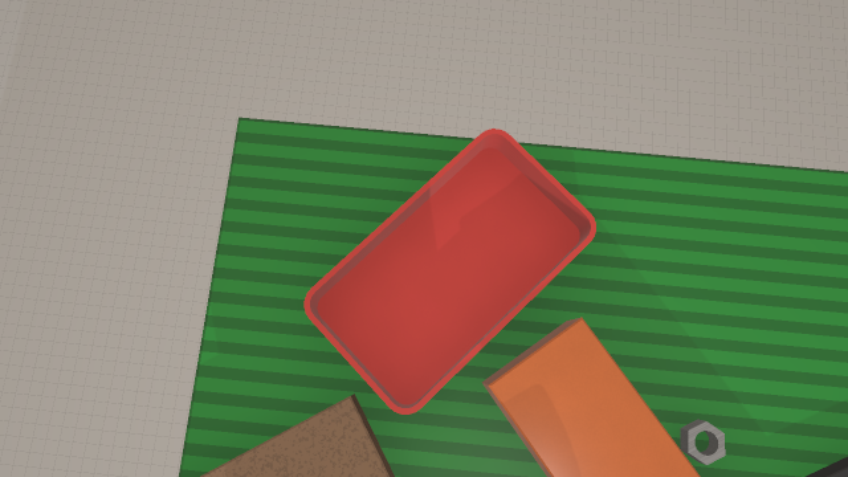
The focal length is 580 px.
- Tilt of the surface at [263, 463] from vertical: 90°
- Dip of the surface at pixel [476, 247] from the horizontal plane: 0°
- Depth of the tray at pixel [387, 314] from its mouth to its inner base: 2 cm
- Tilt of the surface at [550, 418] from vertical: 90°
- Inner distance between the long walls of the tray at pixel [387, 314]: 7 cm
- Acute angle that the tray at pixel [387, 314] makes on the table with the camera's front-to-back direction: 47°
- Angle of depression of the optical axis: 79°
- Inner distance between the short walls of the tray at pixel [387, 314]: 12 cm
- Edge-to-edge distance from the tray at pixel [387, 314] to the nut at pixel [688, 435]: 9 cm
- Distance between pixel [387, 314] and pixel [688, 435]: 14 cm
